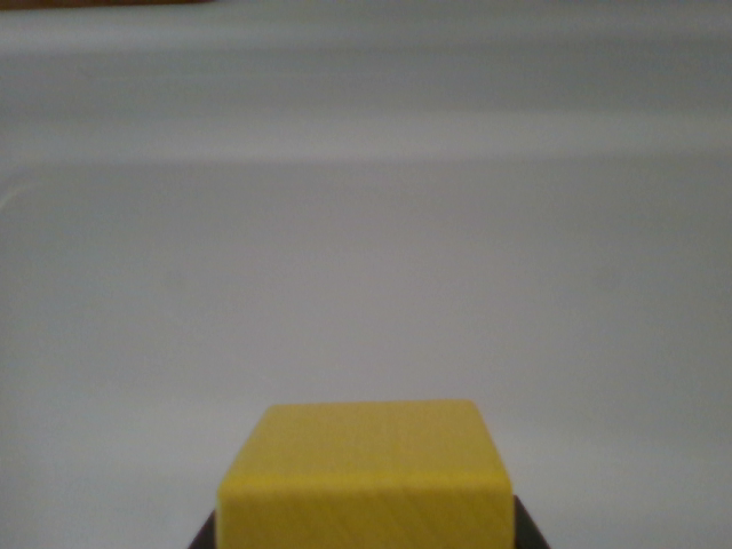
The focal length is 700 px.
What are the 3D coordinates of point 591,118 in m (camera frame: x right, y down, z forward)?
(0.118, -0.088, 0.377)

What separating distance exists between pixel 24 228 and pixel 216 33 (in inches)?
6.09

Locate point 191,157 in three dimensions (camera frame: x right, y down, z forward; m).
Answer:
(-0.100, -0.070, 0.390)

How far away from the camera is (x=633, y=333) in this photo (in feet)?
1.272

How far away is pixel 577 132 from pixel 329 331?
174 millimetres

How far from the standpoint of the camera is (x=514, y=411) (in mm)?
395

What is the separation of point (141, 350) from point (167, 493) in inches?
3.36

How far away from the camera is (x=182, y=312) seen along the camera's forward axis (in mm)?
400

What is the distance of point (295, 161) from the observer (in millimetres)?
388

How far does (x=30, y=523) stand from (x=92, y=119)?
0.239 m

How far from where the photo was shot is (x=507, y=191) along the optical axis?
1.259 feet

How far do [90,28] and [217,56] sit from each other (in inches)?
2.78

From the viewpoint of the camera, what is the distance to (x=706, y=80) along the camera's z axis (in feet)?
1.216

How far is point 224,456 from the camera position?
407mm

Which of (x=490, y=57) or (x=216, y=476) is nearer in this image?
(x=490, y=57)

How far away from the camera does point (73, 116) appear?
0.390 meters

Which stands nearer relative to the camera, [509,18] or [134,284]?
[509,18]

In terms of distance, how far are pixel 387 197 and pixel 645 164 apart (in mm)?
140

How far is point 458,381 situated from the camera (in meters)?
0.396

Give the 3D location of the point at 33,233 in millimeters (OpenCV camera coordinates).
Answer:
(-191, -27, 400)
